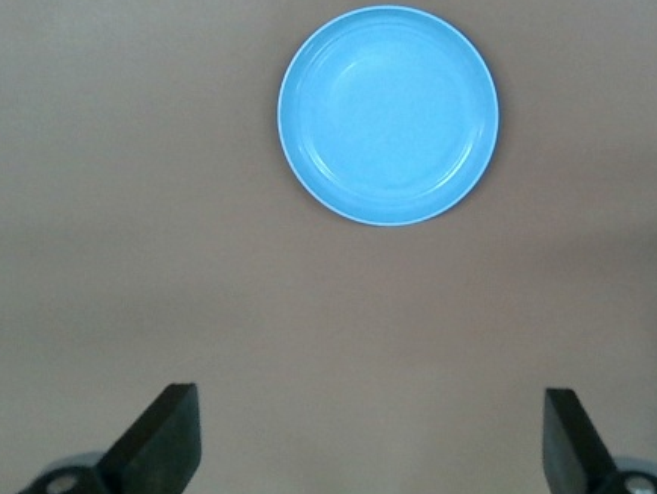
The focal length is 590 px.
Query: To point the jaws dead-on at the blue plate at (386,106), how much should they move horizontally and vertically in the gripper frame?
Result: Left: 1.2 cm, then up: 9.1 cm.
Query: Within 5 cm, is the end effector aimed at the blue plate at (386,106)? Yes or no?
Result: No.
